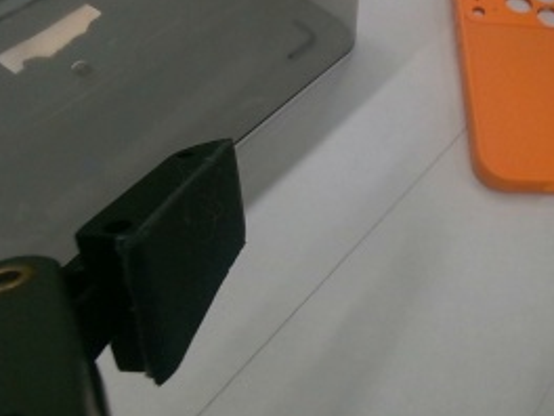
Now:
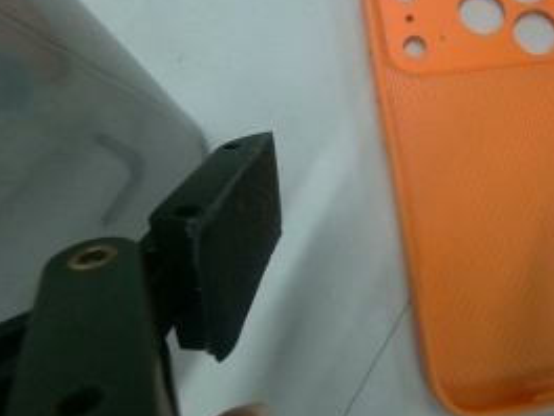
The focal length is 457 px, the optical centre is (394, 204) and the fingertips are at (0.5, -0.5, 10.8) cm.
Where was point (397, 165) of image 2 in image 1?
[465, 56]
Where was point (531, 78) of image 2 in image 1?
[547, 35]
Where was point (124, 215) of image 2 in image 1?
[304, 57]
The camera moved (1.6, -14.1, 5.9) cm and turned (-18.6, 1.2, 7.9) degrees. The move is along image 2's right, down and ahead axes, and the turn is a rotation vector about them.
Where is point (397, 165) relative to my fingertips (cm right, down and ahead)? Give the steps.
Match in image 1: (465, 56)
Lens distortion: small
With the camera's turn undone = (465, 56) rotated by (18.6, -1.2, -7.9) degrees = (431, -144)
Disparity in y = -144 - 165 = -309 px
Pixels from centre = -144 - 204 = -348 px
Depth = (focal length · move down - pixels from centre · move ahead) / disparity = (457 · (-14.1) - (-348) · 5.9) / (-309) = (-6443.7 - (-2053.2)) / (-309) = -4390.5 / (-309) = 14.2 cm
Right of the camera = (x - centre x) · depth / focal length = (397 - 394) · 14.2 / 457 = 0.1 cm
Down from the camera = (y - centre y) · depth / focal length = (165 - 204) · 14.2 / 457 = -1.2 cm
Offset = (right, down, depth) - fingertips = (0.1, -1.2, 14.2) - (0.5, -0.5, 10.8) = (-0.4, -0.7, 3.4) cm
Between the fingers? no
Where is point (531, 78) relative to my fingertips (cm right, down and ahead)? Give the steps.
Match in image 1: (547, 35)
Lens distortion: small
With the camera's turn undone = (547, 35) rotated by (18.6, -1.2, -7.9) degrees = (526, -187)
Disparity in y = -187 - 78 = -265 px
Pixels from centre = -187 - 204 = -391 px
Depth = (focal length · move down - pixels from centre · move ahead) / disparity = (457 · (-14.1) - (-391) · 5.9) / (-265) = (-6443.7 - (-2306.9)) / (-265) = -4136.8 / (-265) = 15.6 cm
Right of the camera = (x - centre x) · depth / focal length = (531 - 394) · 15.6 / 457 = 4.7 cm
Down from the camera = (y - centre y) · depth / focal length = (78 - 204) · 15.6 / 457 = -4.3 cm
Offset = (right, down, depth) - fingertips = (4.7, -4.3, 15.6) - (0.5, -0.5, 10.8) = (4.2, -3.8, 4.8) cm
Between the fingers? no
